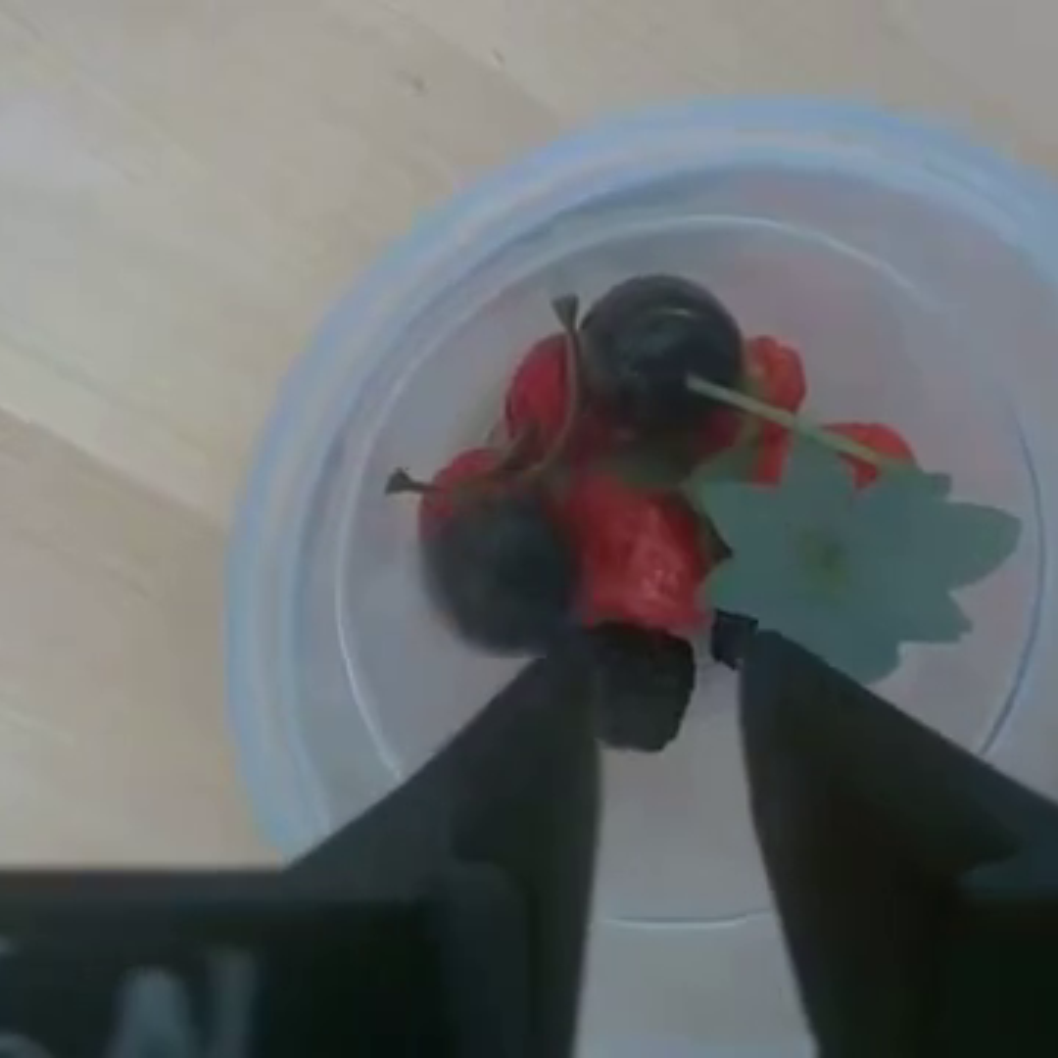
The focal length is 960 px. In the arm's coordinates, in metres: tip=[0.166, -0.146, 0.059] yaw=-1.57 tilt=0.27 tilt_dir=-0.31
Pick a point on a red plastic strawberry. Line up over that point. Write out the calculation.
Red plastic strawberry: pixel (630, 524)
Spot straight below the gripper: (654, 643)
Gap right in the picture ~ -0.003 m
Gap up in the picture ~ 0.016 m
Picture right, in the arm's axes = (cos(yaw), sin(yaw)) = (cos(-1.57), sin(-1.57)) = (0.001, -1.000)
Picture up, in the arm's axes = (-sin(yaw), cos(yaw)) = (1.000, 0.001)
Move = gap right * picture right + gap up * picture up = -0.003 * (0.001, -1.000) + 0.016 * (1.000, 0.001) = (0.016, 0.003) m
New position = tip + move = (0.166, -0.146) + (0.016, 0.003) = (0.182, -0.143) m
Length of the move = sqrt(0.016**2 + 0.003**2) = 0.016 m
Already lined up (within 0.02 m)? 0.016 < 0.02, so yes
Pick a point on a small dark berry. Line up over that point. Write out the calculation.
Small dark berry: pixel (624, 695)
Spot straight below the gripper: (654, 643)
Gap right in the picture ~ -0.003 m
Gap up in the picture ~ -0.009 m
Picture right, in the arm's axes = (cos(yaw), sin(yaw)) = (cos(-1.57), sin(-1.57)) = (0.001, -1.000)
Picture up, in the arm's axes = (-sin(yaw), cos(yaw)) = (1.000, 0.001)
Move = gap right * picture right + gap up * picture up = -0.003 * (0.001, -1.000) + (-0.009) * (1.000, 0.001) = (-0.009, 0.003) m
New position = tip + move = (0.166, -0.146) + (-0.009, 0.003) = (0.157, -0.143) m
Length of the move = sqrt((-0.009)**2 + 0.003**2) = 0.009 m
Already lined up (within 0.02 m)? 0.009 < 0.02, so yes
